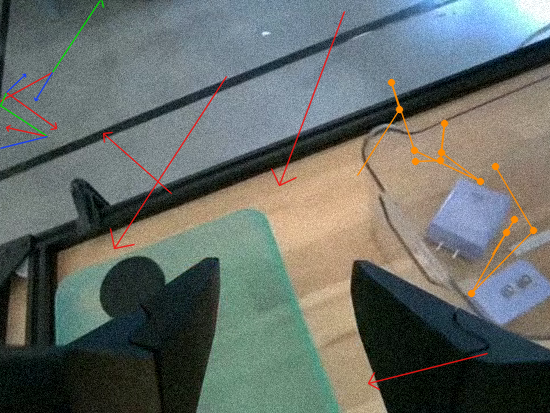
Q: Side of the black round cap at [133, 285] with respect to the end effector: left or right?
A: left
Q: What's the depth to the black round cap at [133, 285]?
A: 0.256 metres
